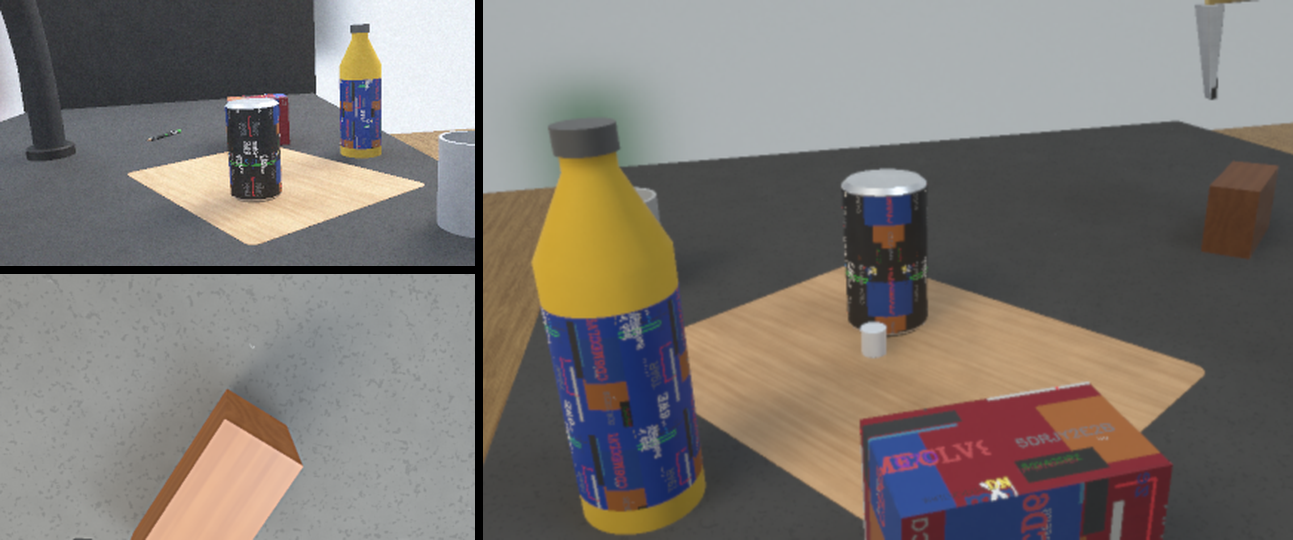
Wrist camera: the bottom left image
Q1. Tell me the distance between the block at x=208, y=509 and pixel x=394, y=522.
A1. Roughly 148 mm in a straight line.

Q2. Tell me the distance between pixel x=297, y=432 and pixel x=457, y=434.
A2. Roughly 107 mm in a straight line.

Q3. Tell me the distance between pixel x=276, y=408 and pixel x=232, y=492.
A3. Roughly 78 mm in a straight line.

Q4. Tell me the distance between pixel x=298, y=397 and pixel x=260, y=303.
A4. Roughly 64 mm in a straight line.

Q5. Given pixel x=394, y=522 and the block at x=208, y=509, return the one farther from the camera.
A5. My answer is pixel x=394, y=522.

